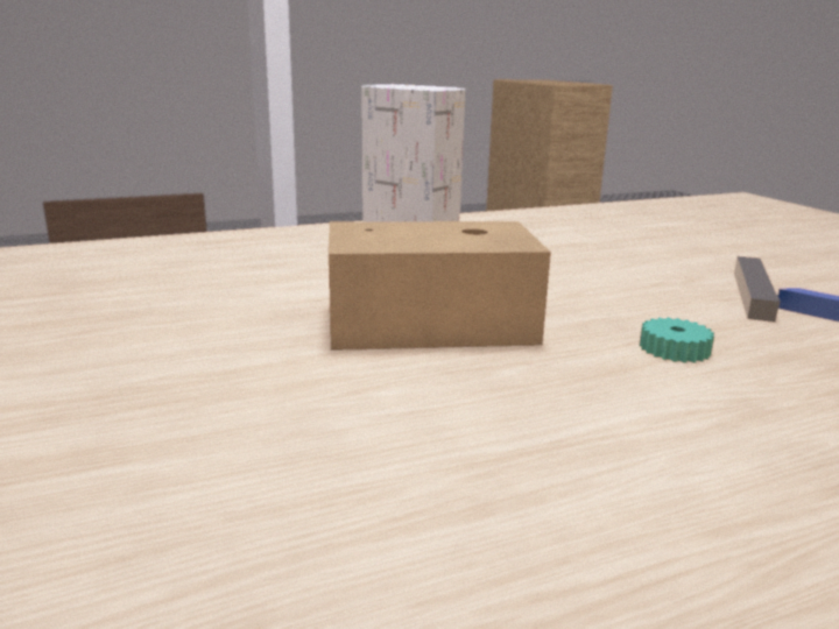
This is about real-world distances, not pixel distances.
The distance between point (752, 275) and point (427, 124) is 33 cm.
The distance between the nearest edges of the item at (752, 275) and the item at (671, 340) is 8 cm.
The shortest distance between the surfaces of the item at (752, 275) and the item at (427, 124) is 27 cm.
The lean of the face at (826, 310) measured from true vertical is 0°.
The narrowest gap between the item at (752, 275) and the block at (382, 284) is 19 cm.
